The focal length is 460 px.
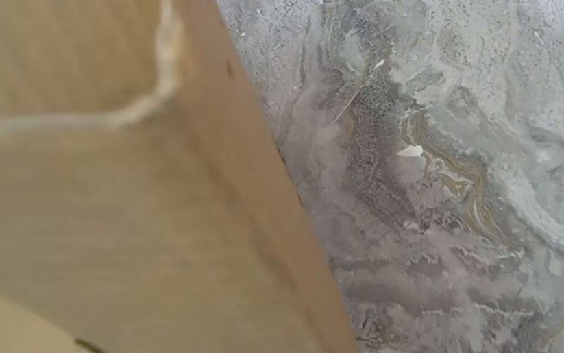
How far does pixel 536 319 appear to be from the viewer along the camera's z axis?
17.5 centimetres

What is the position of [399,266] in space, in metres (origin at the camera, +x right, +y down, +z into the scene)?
(0.054, 0.038, 0.208)

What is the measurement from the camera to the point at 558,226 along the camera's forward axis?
186 mm

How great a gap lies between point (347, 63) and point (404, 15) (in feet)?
0.154

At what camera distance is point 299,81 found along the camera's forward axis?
0.286 metres

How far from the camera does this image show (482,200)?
0.205m

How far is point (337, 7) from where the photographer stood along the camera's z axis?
0.304 m

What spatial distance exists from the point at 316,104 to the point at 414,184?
79 millimetres

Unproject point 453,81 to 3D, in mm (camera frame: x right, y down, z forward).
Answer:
(94, -50, 240)

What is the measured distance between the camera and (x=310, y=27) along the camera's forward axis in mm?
306

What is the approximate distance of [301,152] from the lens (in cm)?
26.1

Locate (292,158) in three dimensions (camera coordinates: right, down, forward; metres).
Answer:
(0.007, -0.010, 0.261)

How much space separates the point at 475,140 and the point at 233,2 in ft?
0.714

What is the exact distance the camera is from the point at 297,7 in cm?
32.0

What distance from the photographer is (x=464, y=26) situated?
254mm

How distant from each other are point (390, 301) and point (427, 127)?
87 mm
